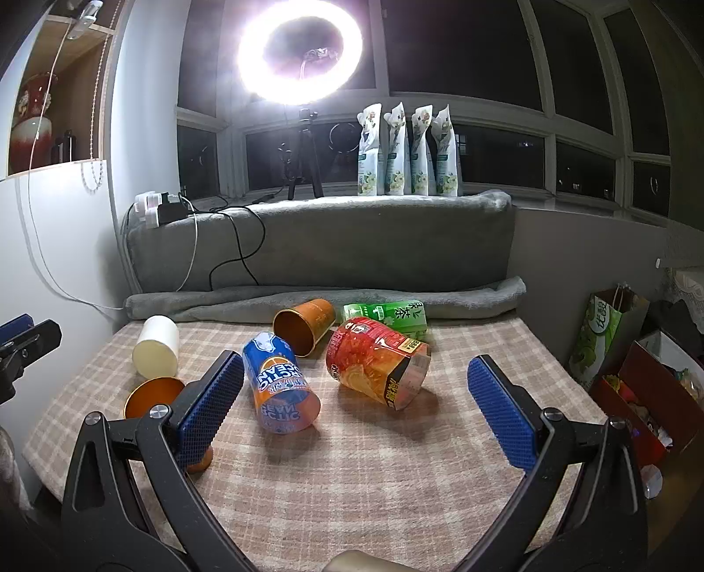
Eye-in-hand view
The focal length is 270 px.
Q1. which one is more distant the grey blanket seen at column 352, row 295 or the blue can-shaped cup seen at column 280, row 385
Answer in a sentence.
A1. The grey blanket is further away.

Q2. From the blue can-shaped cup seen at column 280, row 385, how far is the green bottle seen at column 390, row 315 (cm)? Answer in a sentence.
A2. They're about 18.5 centimetres apart.

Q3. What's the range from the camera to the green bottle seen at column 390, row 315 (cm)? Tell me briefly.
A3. 36.7 centimetres or so.

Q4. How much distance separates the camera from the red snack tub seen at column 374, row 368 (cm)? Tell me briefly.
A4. Maybe 25.6 centimetres.

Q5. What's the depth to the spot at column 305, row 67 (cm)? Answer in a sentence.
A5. It's roughly 44.2 centimetres from the lens.

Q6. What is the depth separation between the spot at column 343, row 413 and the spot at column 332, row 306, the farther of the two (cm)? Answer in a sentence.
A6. My estimate is 16.5 centimetres.

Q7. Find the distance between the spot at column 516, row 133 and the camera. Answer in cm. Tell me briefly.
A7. Roughly 104.0 centimetres.

